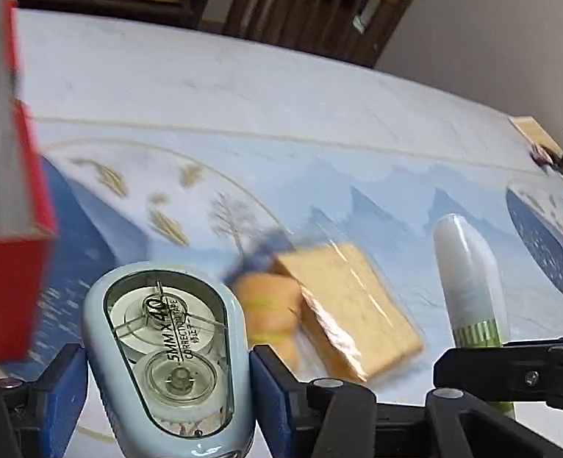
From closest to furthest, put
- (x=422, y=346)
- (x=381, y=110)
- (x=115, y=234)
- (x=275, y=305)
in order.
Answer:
(x=275, y=305) < (x=115, y=234) < (x=422, y=346) < (x=381, y=110)

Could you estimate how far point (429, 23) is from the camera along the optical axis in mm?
1235

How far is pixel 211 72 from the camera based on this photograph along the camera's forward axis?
0.552 m

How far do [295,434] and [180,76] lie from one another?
470mm

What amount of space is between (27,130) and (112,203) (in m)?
0.141

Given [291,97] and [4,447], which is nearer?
[4,447]

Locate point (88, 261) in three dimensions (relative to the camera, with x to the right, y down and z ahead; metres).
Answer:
(-0.119, 0.020, 0.327)

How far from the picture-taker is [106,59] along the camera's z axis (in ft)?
1.603

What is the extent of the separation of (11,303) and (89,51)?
0.344 m

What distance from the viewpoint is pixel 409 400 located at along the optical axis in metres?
0.370

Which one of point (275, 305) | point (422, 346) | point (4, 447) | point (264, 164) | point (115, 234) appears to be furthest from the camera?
point (264, 164)

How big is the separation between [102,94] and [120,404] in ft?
1.220

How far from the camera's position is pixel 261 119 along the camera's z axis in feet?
1.735

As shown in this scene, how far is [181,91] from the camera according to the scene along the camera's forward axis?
0.503 meters

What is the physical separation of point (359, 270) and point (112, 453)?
8.70 inches

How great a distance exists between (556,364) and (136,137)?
1.214ft

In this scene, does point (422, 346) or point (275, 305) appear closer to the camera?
point (275, 305)

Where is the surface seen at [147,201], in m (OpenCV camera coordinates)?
(-0.096, -0.020, 0.385)

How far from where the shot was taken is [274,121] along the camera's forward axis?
53.6cm

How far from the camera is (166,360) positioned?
0.485 feet

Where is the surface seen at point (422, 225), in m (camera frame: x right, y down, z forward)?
(0.141, -0.003, 0.532)

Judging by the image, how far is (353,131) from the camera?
59.4cm

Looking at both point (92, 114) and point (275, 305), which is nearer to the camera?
point (275, 305)
